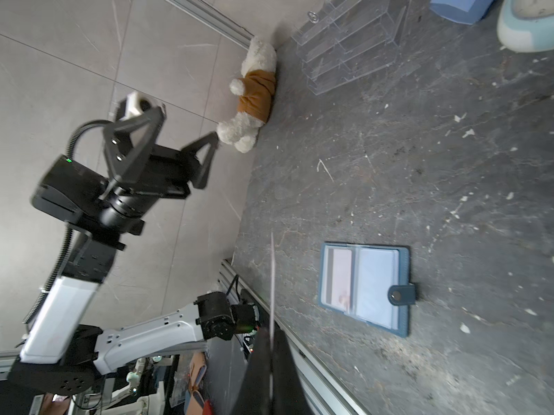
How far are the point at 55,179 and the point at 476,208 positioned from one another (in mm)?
484

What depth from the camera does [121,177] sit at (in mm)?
240

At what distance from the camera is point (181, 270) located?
2.616 feet

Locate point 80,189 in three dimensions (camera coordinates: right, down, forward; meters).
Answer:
(-0.250, -0.021, 0.290)

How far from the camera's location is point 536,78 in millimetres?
236

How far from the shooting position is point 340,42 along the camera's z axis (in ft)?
1.65

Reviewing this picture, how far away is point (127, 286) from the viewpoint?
717mm

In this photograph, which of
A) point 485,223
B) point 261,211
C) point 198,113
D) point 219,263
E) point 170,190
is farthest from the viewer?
point 219,263

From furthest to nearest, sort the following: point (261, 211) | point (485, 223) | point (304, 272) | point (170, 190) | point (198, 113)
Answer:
point (198, 113)
point (261, 211)
point (304, 272)
point (170, 190)
point (485, 223)

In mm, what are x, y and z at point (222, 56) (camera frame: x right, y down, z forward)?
(-186, -473, 779)

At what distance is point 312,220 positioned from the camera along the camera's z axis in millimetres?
481

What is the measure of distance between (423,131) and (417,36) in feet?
0.48

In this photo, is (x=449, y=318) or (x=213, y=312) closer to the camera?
(x=449, y=318)

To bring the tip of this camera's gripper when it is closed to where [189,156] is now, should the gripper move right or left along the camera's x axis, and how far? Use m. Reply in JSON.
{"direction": "left", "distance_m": 0.123}

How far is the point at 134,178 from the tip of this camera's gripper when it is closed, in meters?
0.23

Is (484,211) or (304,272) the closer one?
(484,211)

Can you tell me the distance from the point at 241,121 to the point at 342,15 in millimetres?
344

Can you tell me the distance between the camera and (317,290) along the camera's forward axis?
1.415ft

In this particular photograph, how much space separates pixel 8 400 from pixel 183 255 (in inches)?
23.84

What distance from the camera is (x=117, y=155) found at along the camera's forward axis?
0.808ft

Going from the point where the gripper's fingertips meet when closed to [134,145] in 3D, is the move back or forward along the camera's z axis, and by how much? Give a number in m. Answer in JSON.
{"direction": "forward", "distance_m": 0.170}

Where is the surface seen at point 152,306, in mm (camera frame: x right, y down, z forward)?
(-413, 308, 760)

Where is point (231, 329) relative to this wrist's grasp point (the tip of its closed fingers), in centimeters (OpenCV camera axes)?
(-9.8, 20.2, 41.7)

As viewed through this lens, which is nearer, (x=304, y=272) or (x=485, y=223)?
(x=485, y=223)

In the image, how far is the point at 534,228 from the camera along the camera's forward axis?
0.22m

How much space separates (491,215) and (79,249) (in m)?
0.50

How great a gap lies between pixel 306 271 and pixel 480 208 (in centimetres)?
29.0
